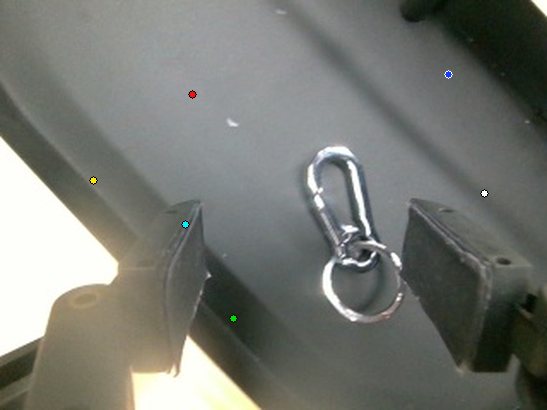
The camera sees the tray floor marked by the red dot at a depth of 145 mm.
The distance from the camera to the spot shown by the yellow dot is 144 mm.
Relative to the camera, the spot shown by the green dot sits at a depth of 146 mm.
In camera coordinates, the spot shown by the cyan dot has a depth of 86 mm.
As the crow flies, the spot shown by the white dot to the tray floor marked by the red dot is 124 mm.
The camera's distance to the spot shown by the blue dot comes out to 150 mm.
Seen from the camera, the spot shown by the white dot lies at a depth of 150 mm.
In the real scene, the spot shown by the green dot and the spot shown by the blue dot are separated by 130 mm, point to point.
